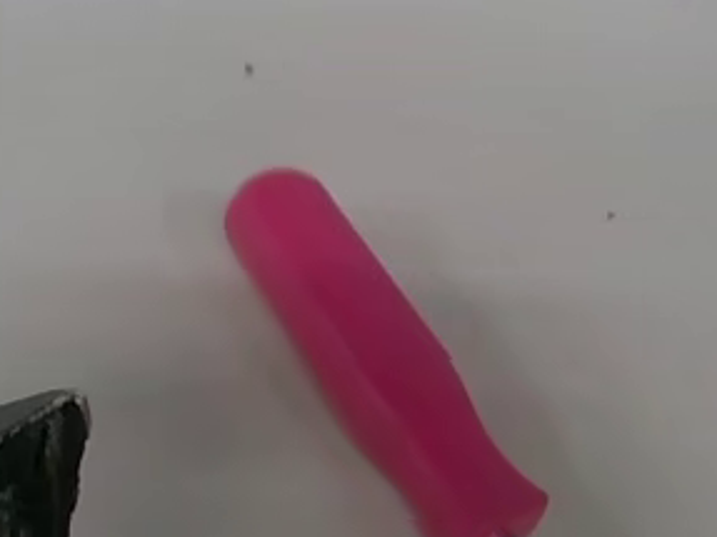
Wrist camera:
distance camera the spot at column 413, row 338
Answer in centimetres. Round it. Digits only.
18
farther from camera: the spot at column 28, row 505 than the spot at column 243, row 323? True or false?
false
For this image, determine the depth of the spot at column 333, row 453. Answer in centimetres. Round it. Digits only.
17
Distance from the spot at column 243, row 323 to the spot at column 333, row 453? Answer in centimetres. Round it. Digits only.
3
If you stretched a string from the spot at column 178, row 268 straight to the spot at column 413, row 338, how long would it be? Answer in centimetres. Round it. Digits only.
5
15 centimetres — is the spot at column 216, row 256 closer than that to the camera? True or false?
false
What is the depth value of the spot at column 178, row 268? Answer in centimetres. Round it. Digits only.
19
